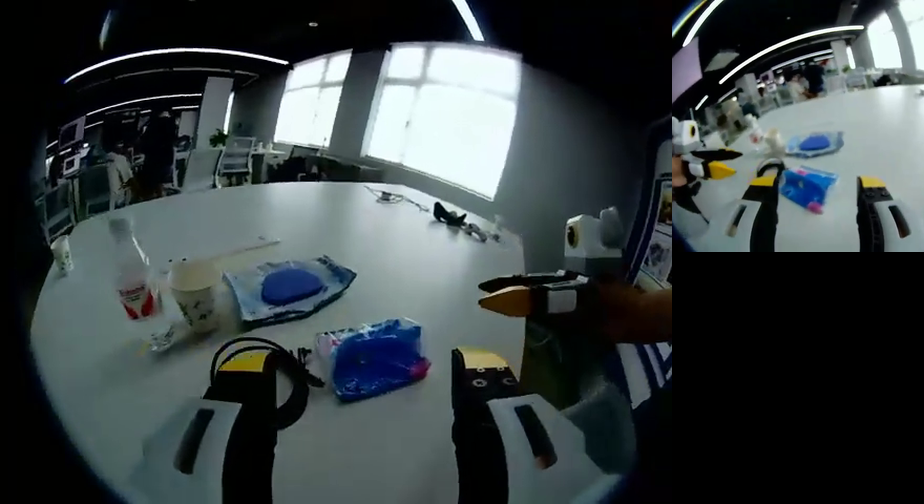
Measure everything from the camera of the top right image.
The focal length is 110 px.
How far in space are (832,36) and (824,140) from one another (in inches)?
219.66

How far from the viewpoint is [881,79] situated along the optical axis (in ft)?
5.91

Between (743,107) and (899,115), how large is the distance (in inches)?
155.60

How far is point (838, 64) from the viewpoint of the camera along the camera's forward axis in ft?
15.66

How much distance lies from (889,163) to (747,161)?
53.6cm

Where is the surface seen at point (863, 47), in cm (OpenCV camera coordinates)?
(271.4, -359.8, 339.8)

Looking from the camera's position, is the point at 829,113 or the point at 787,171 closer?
the point at 787,171

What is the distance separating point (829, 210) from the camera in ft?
0.58

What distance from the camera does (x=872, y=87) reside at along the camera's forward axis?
2494mm

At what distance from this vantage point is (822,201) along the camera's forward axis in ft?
0.63

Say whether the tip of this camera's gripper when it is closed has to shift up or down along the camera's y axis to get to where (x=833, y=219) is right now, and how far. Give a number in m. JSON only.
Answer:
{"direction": "down", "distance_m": 0.127}

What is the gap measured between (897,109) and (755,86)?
19.738 ft

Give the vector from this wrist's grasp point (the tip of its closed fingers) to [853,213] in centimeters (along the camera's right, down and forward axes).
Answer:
(6.9, 11.5, 2.4)

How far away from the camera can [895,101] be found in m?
0.48

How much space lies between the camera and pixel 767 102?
292.4cm

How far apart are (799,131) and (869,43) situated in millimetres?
4761

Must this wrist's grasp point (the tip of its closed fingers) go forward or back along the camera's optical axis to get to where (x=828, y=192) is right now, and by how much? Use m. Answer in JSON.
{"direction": "forward", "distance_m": 0.095}

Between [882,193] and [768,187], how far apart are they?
0.09 meters

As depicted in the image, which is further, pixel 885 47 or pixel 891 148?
pixel 885 47

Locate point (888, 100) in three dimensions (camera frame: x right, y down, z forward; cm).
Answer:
(57.8, -17.4, 53.5)

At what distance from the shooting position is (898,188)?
0.449 ft

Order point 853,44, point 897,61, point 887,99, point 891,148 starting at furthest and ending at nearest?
point 853,44, point 897,61, point 887,99, point 891,148

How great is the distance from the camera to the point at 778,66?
501.9cm

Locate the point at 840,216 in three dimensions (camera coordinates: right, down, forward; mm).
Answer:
(74, 179, 153)

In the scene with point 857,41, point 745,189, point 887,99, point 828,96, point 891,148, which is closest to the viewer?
point 891,148

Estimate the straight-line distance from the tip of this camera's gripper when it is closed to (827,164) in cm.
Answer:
19.0
